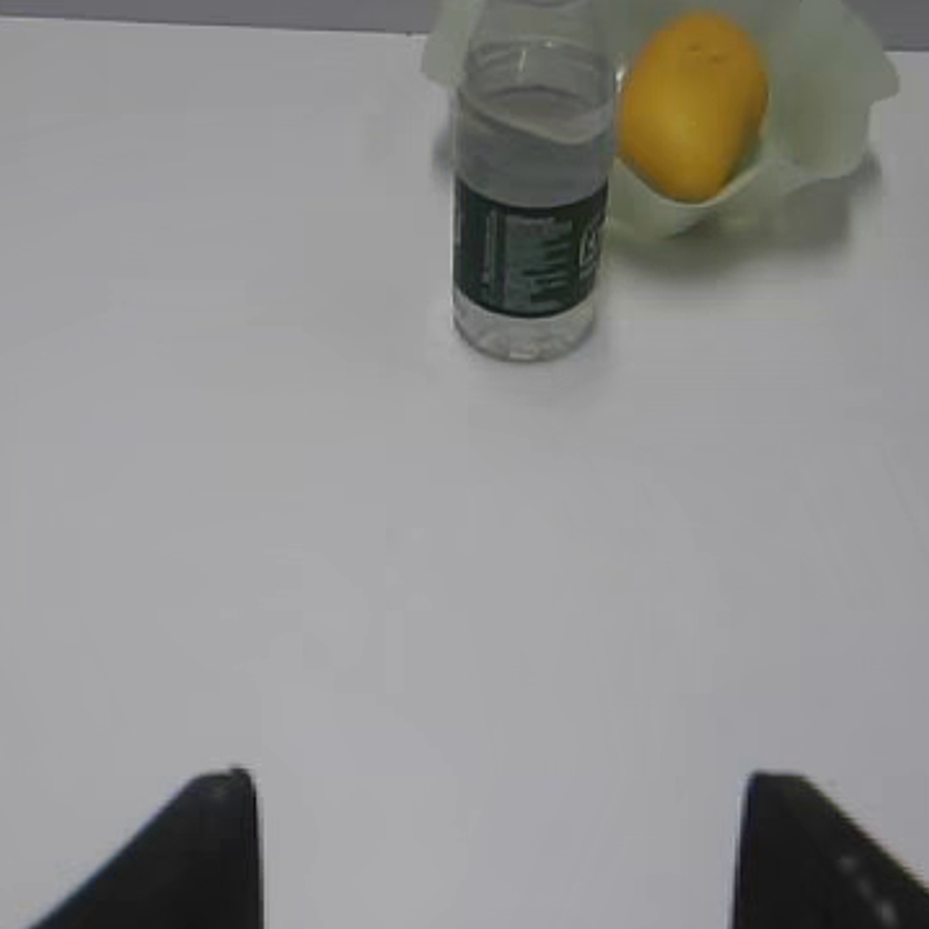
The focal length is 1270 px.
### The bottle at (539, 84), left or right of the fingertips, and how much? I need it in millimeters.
Right: 19 mm

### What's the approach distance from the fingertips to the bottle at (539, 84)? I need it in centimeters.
35.3 cm

